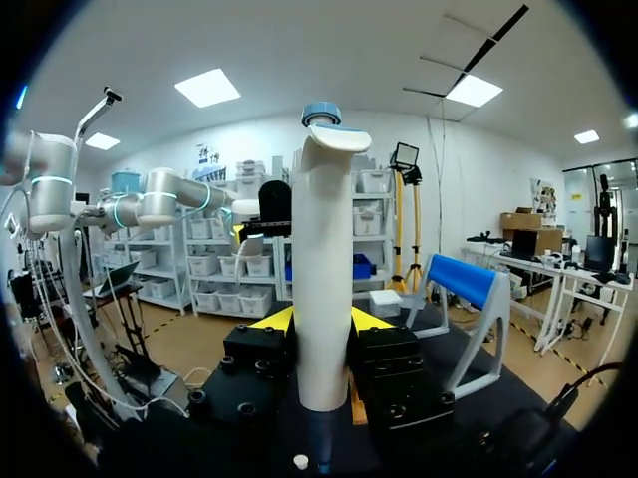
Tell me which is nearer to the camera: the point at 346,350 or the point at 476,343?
the point at 346,350

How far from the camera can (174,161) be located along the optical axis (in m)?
2.59

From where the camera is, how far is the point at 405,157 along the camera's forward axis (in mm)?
1803

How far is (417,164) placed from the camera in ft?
8.25

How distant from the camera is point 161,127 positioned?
217.8cm

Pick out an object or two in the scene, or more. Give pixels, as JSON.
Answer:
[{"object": "pipette", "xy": [324, 270]}]

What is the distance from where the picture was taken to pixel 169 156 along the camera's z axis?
101.82 inches

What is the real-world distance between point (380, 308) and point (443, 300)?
25.0cm

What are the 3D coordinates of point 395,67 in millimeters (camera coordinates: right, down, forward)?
(716, -1655, 1518)

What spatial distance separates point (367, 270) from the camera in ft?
6.67

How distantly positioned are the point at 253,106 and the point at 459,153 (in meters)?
2.96

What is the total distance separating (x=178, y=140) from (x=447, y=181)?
13.599ft

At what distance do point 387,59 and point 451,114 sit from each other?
153.7 cm

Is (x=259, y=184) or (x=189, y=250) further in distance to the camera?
(x=189, y=250)

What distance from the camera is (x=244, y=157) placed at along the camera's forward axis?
2.58m

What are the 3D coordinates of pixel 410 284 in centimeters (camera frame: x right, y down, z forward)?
(110.2, 64.8, 245.7)

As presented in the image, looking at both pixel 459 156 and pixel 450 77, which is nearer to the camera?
pixel 450 77

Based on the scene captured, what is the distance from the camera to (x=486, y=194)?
250.9 centimetres
